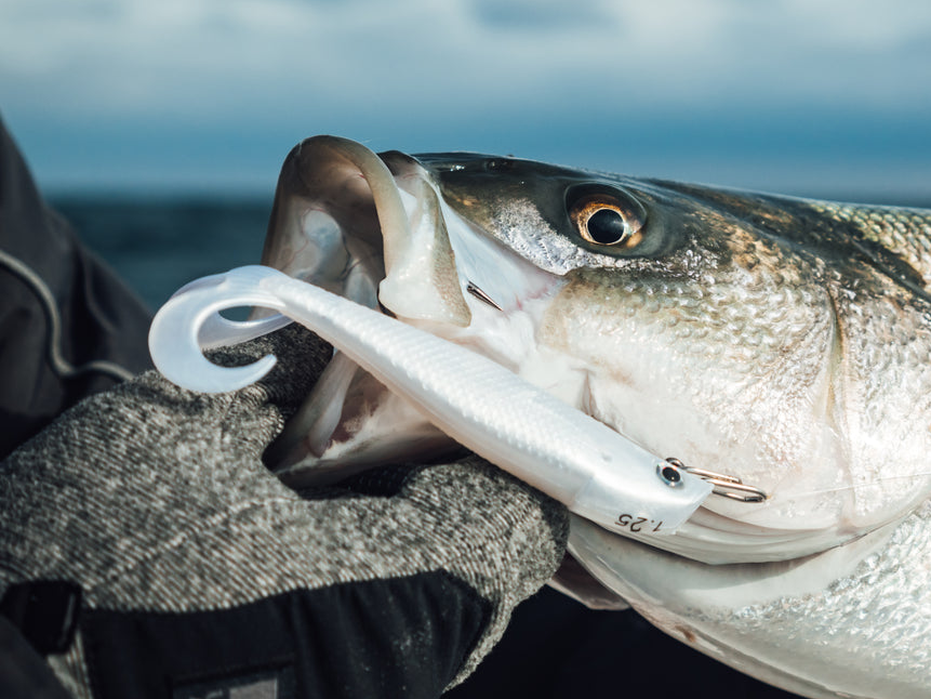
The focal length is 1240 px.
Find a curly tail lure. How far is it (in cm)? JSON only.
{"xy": [435, 390], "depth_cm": 28.1}
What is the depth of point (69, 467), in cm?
27.1
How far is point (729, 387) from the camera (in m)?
0.329
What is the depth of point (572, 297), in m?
0.320
